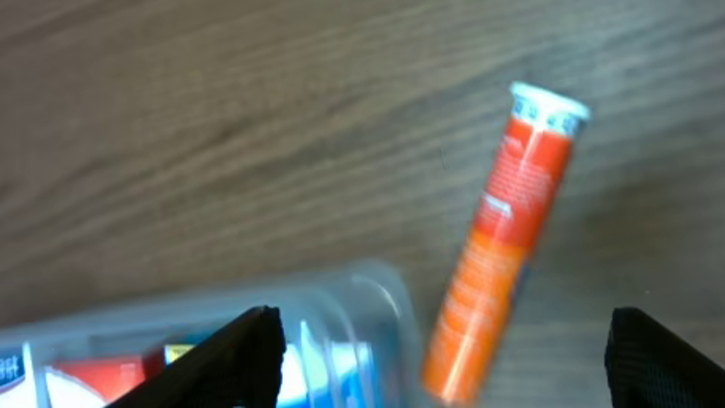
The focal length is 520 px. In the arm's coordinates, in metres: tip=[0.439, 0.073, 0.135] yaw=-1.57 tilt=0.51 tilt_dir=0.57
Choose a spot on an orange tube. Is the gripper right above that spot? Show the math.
Orange tube: pixel (548, 119)
Spot straight below the gripper: (520, 235)
Error right in the picture ≈ 0.011 m
Error up in the picture ≈ 0.046 m
Picture right, in the arm's axes = (cos(yaw), sin(yaw)) = (cos(-1.57), sin(-1.57)) = (0.001, -1.000)
Picture up, in the arm's axes = (-sin(yaw), cos(yaw)) = (1.000, 0.001)
Move = error right × picture right + error up × picture up = 0.011 × (0.001, -1.000) + 0.046 × (1.000, 0.001) = (0.046, -0.011) m
Goal = tip + move = (0.439, 0.073) + (0.046, -0.011) = (0.485, 0.062) m
Length of the move = √(0.046² + (-0.011)²) = 0.047 m
Lined up (within 0.02 m)? 0.047 ≥ 0.02, so no
